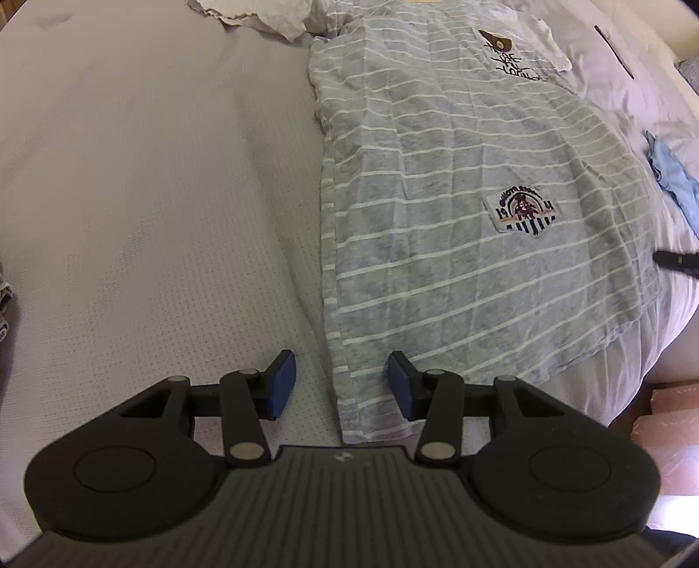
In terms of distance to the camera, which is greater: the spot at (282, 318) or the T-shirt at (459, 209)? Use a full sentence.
Of the spot at (282, 318) and the T-shirt at (459, 209), the more distant from the viewpoint is the T-shirt at (459, 209).

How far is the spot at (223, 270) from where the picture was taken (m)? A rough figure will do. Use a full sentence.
The depth of the spot at (223, 270) is 0.16 m.

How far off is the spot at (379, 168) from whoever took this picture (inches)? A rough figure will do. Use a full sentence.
Seen from the camera, the spot at (379, 168) lies at a depth of 7 in.

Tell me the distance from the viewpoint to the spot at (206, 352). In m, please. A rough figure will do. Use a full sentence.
The distance from the camera to the spot at (206, 352) is 0.14 m.

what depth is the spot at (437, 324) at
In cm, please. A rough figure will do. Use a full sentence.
Relative to the camera, the spot at (437, 324) sits at a depth of 16 cm.

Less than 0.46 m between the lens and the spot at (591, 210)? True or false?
True

